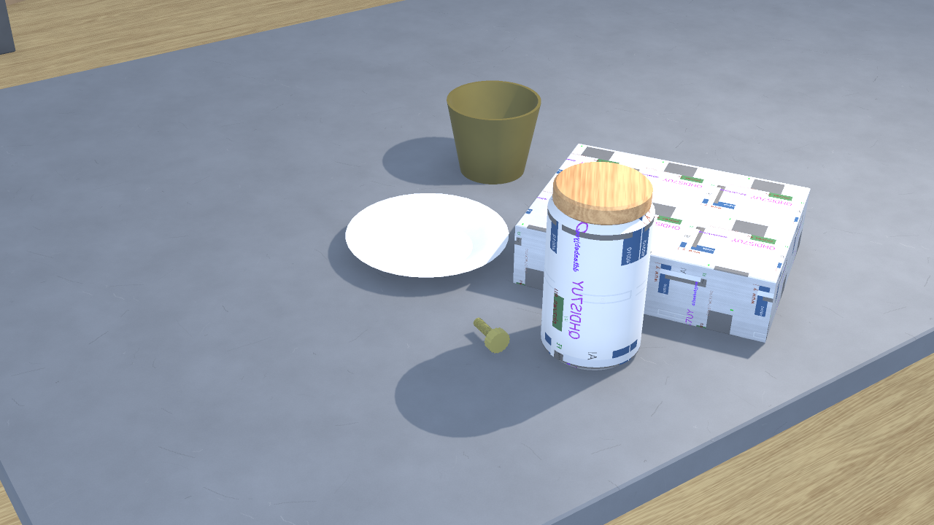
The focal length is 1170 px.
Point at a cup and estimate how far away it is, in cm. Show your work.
Location: (492, 139)
Edges: (453, 132), (533, 132)
Size in the image = 533 − 453 = 80 px
Actual size ≈ 7.7 cm
Depth = focal length × actual size ÷ size in the image = 1170 × 7.7 ÷ 80 = 112.6 cm
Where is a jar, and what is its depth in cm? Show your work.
Location: (596, 265)
Edges: (583, 369), (606, 162)
Size in the image = √((606 − 583)² + (369 − 162)²) = 208 px
Actual size ≈ 15.8 cm
Depth = focal length × actual size ÷ size in the image = 1170 × 15.8 ÷ 208 = 88.9 cm
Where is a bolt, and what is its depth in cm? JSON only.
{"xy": [492, 336], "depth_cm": 90.5}
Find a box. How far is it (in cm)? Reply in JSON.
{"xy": [696, 242], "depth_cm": 94.7}
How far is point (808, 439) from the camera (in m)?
1.84
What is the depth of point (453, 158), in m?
1.19
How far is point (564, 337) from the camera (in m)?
0.88
